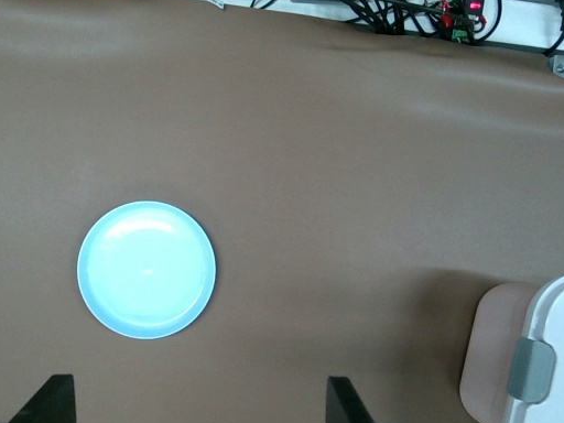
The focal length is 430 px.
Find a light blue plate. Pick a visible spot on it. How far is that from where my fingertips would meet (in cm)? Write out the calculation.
Where the fingertips would meet: pixel (200, 400), depth: about 16.4 cm
Light blue plate: pixel (148, 269), depth: about 58.6 cm
Ahead = object depth - fingertip depth = 58.6 - 16.4 = 42.2 cm
Right of the fingertips: about -9.8 cm
Down from the fingertips: about -2.1 cm
Straight-line distance = sqrt(ahead^2 + right^2 + down^2) = sqrt(42.2^2 + (-9.8)^2 + (-2.1)^2) = 43.4 cm
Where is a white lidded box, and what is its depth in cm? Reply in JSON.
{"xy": [544, 410], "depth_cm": 44.7}
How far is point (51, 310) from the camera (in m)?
0.587
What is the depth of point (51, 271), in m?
0.588
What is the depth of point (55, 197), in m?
0.590
